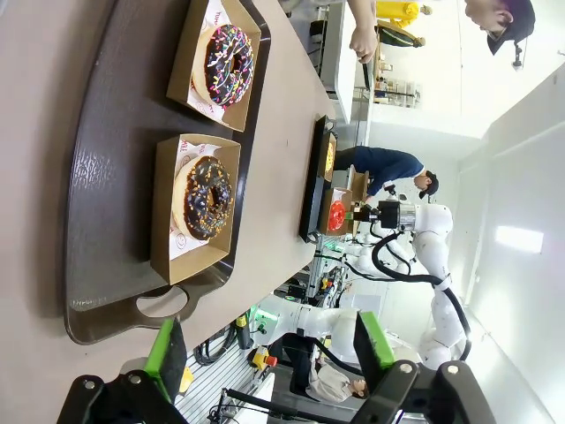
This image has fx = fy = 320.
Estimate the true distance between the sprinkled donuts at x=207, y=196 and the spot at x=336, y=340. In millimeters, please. approximately 855 millimeters
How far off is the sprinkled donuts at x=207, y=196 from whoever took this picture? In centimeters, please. approximately 33.2 centimeters
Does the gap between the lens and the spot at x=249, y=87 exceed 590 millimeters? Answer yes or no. no
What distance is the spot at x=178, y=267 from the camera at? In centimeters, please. approximately 33.0 centimeters
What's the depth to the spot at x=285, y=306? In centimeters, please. approximately 112.5 centimeters
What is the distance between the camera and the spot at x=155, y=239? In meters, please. approximately 0.297 meters
